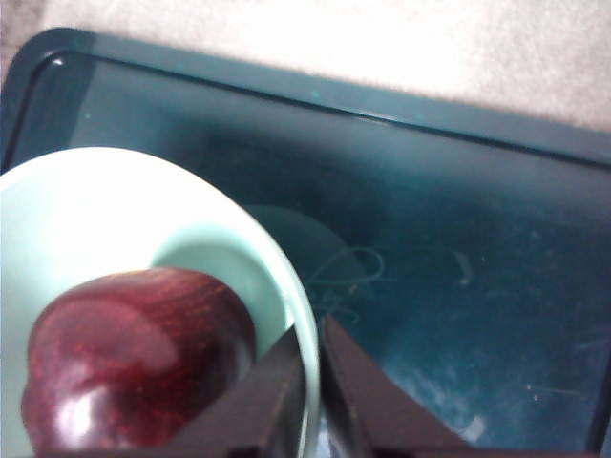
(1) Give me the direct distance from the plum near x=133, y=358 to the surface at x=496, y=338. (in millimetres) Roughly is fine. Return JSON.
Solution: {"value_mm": 110}
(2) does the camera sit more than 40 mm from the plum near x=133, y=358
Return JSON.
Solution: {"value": true}
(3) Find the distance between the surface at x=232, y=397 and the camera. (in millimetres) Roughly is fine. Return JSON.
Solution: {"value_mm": 80}
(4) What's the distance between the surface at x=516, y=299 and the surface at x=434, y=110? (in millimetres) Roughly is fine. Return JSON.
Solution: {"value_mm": 69}
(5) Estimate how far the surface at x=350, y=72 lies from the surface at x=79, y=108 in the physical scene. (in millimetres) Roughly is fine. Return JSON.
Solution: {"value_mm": 117}
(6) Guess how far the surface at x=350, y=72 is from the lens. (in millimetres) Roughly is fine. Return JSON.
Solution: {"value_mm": 161}
